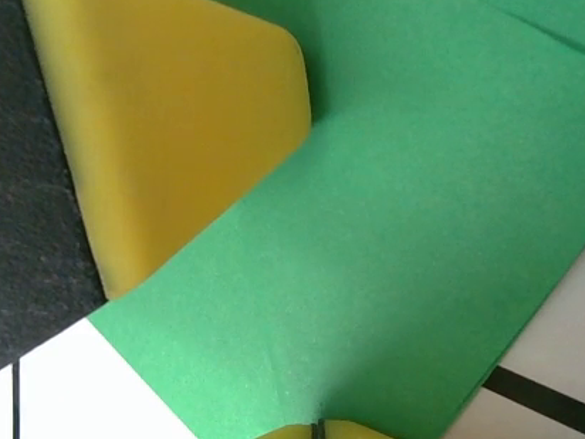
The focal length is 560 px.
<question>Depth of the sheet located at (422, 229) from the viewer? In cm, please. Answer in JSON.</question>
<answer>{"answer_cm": 7.8}</answer>
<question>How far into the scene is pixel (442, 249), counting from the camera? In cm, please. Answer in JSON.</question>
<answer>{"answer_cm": 7.6}</answer>
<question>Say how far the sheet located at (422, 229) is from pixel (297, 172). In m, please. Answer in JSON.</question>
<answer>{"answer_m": 0.022}</answer>
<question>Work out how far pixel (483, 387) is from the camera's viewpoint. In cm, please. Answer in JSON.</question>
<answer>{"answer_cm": 7.6}</answer>
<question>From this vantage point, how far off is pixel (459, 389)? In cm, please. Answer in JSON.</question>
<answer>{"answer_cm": 7.7}</answer>
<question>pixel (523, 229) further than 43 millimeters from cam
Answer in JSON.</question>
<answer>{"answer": true}</answer>
